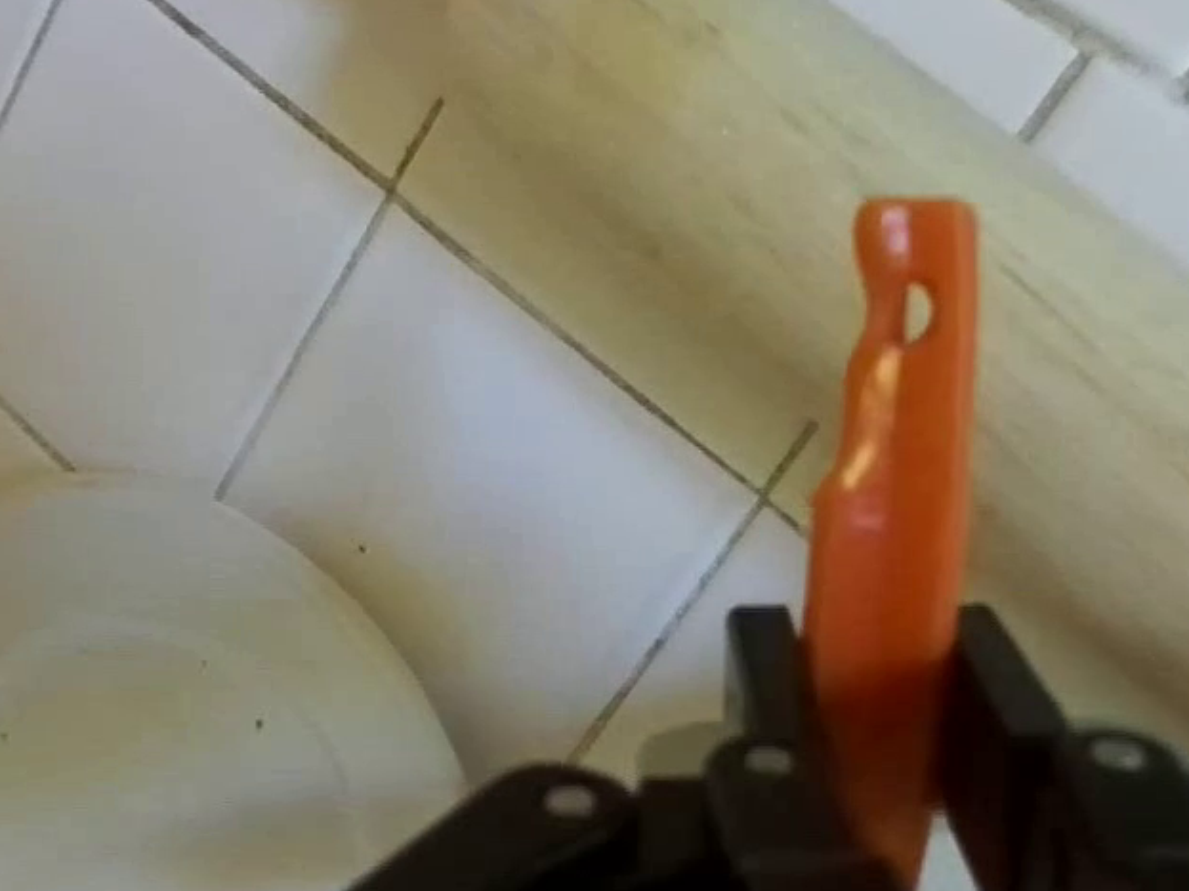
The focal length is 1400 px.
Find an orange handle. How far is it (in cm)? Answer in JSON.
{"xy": [890, 506], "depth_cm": 15.6}
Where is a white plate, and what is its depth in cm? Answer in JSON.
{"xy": [136, 754], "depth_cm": 35.2}
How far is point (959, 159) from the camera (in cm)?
21.6
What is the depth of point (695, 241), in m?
0.231
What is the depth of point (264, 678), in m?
0.329
